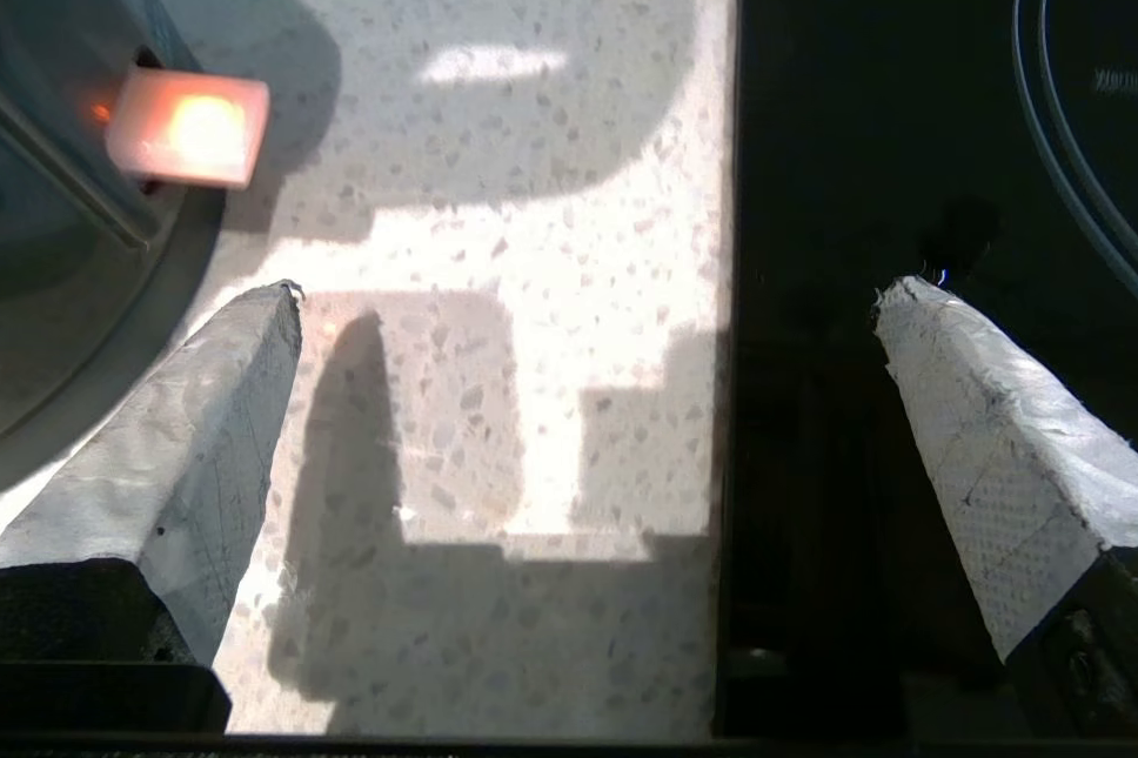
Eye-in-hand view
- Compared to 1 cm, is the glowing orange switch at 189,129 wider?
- Yes
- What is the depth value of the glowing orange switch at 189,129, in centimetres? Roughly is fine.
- 12 cm from the camera.
